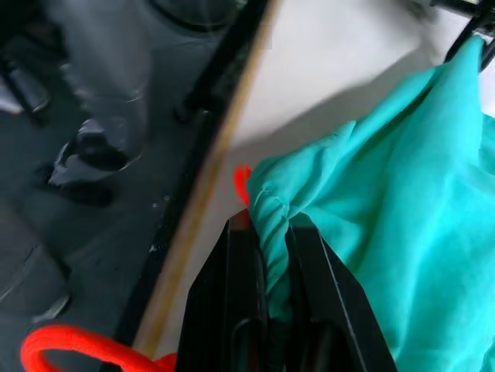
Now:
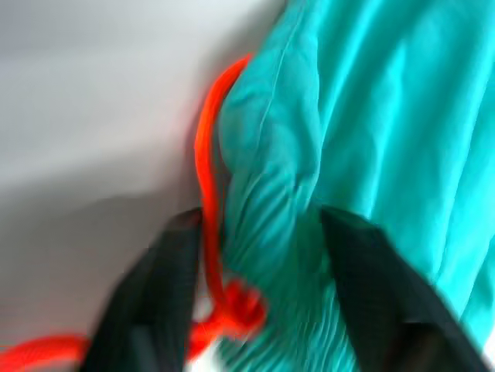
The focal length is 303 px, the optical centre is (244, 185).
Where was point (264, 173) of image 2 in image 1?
moved
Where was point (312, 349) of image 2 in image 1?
out of view
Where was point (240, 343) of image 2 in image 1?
out of view
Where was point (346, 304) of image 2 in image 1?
on the gripper
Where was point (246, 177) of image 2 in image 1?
moved
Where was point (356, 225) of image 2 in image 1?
on the gripper
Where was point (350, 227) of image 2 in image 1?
on the gripper
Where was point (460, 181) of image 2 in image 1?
out of view
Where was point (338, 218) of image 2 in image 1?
on the gripper
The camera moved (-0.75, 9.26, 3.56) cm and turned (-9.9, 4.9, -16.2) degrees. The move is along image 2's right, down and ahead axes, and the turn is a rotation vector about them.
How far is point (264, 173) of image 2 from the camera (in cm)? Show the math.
Match in image 1: it moved, so can't triangulate
Estimated depth: about 8.4 cm
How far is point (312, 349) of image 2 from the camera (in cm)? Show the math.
Match in image 1: out of view, so can't triangulate
Estimated depth: about 8.6 cm
